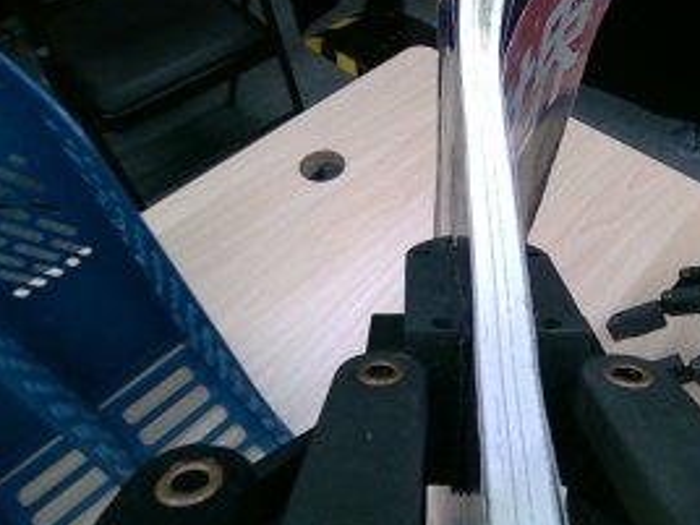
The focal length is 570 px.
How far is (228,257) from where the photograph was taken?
0.56 meters

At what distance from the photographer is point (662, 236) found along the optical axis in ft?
1.69

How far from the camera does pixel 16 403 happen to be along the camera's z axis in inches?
16.65

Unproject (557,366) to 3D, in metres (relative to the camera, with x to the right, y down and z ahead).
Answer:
(0.029, 0.015, 0.077)

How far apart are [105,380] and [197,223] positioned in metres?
0.18

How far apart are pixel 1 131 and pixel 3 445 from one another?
0.793ft

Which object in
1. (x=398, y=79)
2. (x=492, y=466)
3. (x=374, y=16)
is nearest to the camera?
(x=492, y=466)

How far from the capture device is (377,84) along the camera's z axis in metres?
0.70

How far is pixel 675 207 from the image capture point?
1.748 feet

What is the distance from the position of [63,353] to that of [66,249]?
0.09m

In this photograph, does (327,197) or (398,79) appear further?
(398,79)

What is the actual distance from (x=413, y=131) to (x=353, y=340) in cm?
27.4

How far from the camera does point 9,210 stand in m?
0.34

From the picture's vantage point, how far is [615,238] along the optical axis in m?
0.52

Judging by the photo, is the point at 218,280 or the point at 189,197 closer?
the point at 218,280

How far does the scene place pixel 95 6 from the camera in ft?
4.22

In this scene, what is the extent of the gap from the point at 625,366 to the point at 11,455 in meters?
0.48

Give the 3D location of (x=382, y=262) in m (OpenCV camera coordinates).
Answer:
(0.032, 0.000, 0.533)

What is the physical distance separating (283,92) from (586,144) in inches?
50.03

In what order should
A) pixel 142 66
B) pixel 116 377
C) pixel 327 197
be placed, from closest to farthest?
pixel 116 377 → pixel 327 197 → pixel 142 66

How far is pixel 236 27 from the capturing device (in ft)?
3.92

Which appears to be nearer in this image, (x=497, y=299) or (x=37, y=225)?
(x=497, y=299)

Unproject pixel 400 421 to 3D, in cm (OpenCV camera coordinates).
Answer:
(0.6, 1.8, 6.4)
